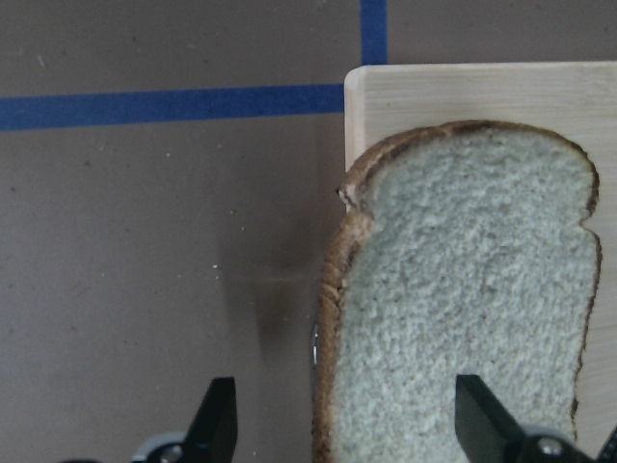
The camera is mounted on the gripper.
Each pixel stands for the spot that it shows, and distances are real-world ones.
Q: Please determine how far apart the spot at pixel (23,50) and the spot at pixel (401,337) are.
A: roughly 15.6 cm
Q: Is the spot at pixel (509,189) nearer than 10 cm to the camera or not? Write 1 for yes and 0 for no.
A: 0
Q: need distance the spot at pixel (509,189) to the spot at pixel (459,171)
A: roughly 2.1 cm
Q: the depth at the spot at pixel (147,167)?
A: roughly 15.3 cm
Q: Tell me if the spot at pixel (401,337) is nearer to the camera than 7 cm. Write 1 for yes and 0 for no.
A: 0
